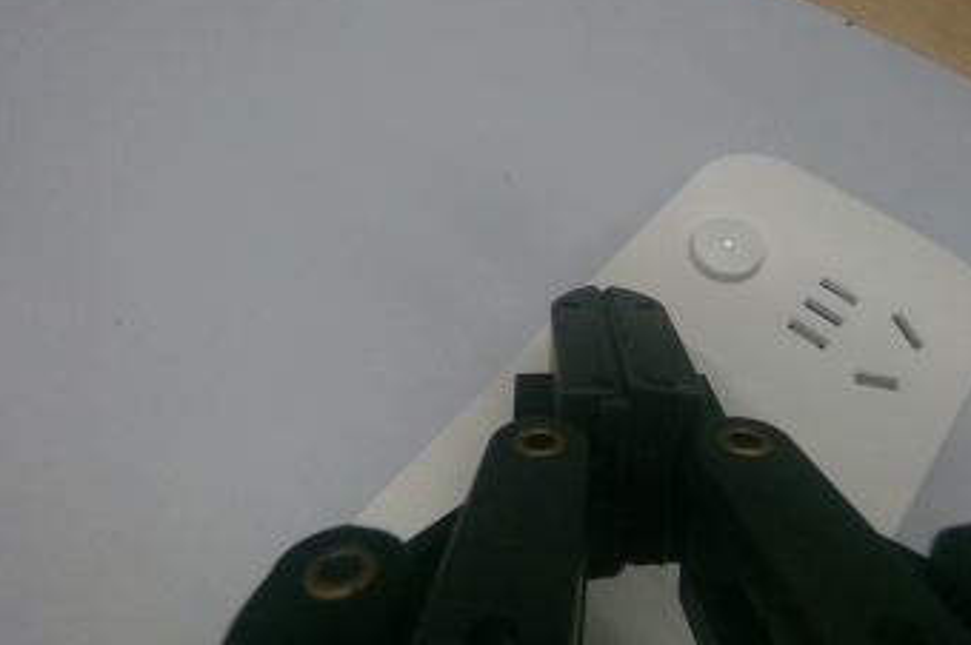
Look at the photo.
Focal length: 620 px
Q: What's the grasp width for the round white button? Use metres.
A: My estimate is 0.014 m.
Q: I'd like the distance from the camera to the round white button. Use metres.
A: 0.125 m.
